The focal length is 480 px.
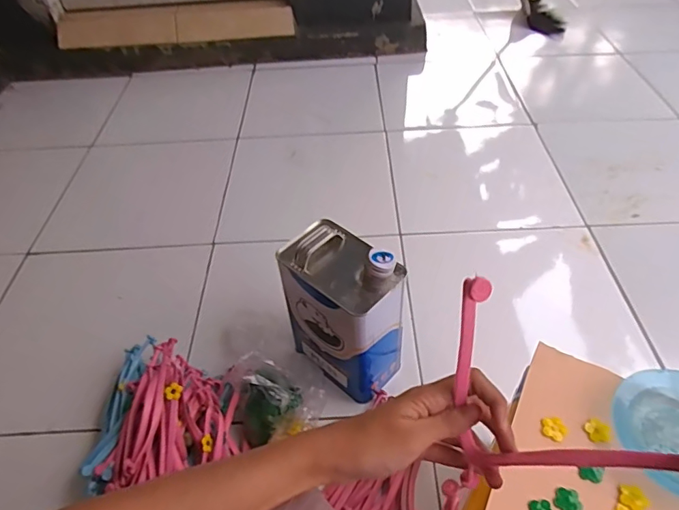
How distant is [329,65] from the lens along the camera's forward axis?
147.8cm

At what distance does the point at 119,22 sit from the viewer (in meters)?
1.43

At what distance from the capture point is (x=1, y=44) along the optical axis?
142.8 centimetres

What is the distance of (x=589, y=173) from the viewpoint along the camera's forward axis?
108.5cm

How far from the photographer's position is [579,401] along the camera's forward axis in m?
0.48

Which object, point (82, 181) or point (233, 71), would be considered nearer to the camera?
point (82, 181)

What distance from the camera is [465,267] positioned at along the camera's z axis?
0.99 metres

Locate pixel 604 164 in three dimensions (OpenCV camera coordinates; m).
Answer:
(0.618, -0.212, 1.103)

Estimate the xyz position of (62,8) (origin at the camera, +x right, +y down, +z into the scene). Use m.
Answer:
(-0.799, -0.712, 1.413)

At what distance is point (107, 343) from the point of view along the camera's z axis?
3.174 feet

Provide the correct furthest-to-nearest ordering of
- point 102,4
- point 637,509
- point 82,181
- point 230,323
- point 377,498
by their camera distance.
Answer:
point 102,4 > point 82,181 > point 230,323 > point 377,498 > point 637,509

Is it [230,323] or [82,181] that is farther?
[82,181]

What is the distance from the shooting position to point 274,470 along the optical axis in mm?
299

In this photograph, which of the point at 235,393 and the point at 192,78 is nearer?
the point at 235,393

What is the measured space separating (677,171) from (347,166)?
2.549 feet

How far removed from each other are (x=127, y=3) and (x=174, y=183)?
1.966 feet

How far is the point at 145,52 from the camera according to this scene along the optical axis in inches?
57.32

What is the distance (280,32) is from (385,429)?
1.41 meters

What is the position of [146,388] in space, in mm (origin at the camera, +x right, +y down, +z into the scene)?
(-265, 184, 673)

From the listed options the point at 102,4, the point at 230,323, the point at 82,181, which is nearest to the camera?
the point at 230,323

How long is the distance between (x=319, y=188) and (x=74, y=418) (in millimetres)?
748

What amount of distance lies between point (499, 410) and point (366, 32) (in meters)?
1.41

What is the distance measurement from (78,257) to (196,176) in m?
0.40
